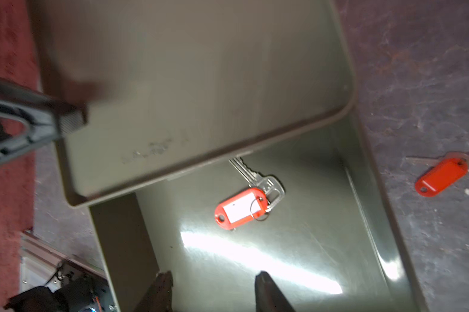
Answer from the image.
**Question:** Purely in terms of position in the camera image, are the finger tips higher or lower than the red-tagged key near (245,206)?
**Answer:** Lower

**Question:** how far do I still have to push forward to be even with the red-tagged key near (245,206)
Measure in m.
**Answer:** Approx. 0.074 m

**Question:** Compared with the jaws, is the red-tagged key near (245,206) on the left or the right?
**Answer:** Right

